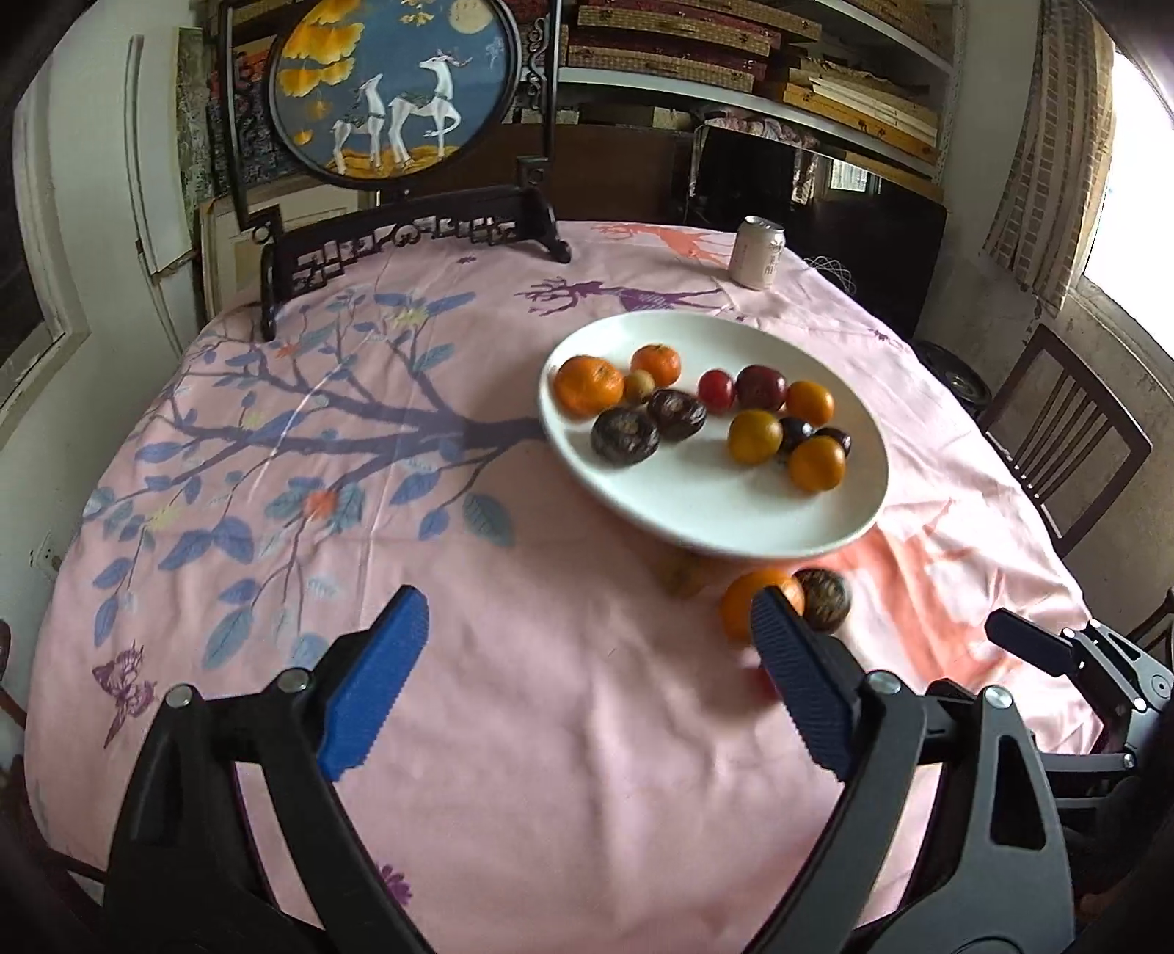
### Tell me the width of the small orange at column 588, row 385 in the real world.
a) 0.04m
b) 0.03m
a

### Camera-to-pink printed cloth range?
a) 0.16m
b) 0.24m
a

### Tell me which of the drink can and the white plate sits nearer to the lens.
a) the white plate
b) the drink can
a

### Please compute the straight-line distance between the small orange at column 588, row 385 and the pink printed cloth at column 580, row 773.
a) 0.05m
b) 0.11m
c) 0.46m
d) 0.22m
d

